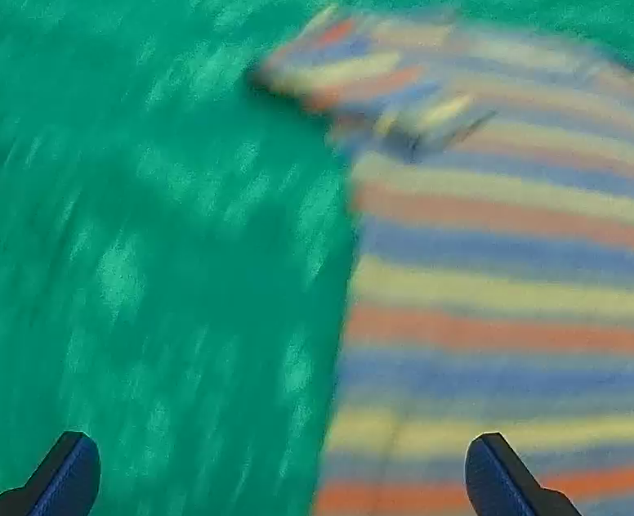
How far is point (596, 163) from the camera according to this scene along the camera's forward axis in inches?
13.45

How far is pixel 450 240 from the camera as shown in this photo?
0.270 meters

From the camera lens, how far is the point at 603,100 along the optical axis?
41.9cm

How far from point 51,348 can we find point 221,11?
431mm

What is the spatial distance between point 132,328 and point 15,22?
0.564 meters

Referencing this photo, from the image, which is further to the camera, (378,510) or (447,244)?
(447,244)

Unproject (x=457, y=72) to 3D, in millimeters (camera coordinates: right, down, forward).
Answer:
(128, -168, 419)

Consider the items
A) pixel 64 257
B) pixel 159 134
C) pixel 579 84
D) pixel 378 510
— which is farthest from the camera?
pixel 579 84

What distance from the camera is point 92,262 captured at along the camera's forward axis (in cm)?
25.0

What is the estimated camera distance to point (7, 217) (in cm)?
27.3

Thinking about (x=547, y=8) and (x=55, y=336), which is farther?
(x=547, y=8)

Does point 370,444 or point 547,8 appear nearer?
point 370,444

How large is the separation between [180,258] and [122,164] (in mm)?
100

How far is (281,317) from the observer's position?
233mm

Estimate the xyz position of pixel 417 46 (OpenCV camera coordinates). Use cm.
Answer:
(10.0, -20.7, 45.2)

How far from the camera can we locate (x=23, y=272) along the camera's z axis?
242 mm

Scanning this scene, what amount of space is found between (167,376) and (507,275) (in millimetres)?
181

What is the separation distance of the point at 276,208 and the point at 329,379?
4.43 inches

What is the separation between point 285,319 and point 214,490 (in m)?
0.087

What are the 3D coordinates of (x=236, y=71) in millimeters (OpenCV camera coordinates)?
(-66, -159, 399)

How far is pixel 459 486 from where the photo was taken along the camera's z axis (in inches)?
7.10

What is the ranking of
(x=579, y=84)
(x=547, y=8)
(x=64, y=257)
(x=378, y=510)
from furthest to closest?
(x=547, y=8) > (x=579, y=84) > (x=64, y=257) > (x=378, y=510)

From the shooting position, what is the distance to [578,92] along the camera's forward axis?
0.422 m
